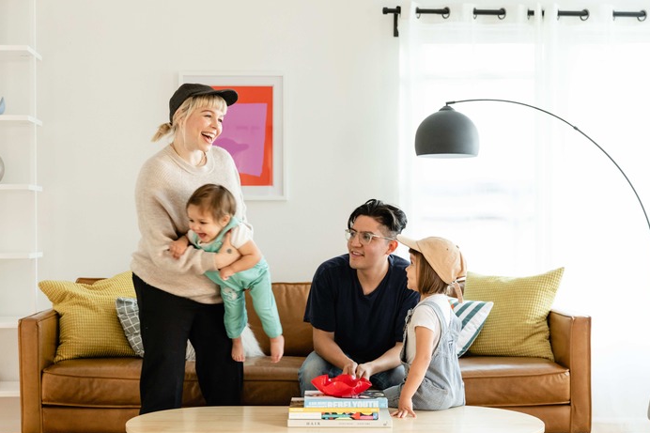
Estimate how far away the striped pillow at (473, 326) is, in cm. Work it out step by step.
Endpoints: (464, 300), (464, 354)
Physical size: about 24.0 cm
Apparent size = 354 - 300 = 54 px
Focal length: about 790 px
Depth = focal length * physical size / apparent size = 790 * 24.0 / 54 = 351.1 cm
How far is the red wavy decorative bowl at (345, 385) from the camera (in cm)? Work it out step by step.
Endpoints: (312, 384), (371, 384)
Physical size: about 18.3 cm
Apparent size = 371 - 312 = 59 px
Depth = focal length * physical size / apparent size = 790 * 18.3 / 59 = 245.0 cm
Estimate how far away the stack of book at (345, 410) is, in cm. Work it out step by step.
Endpoints: (288, 408), (388, 408)
Physical size: about 28.8 cm
Apparent size = 388 - 288 = 100 px
Depth = focal length * physical size / apparent size = 790 * 28.8 / 100 = 227.5 cm
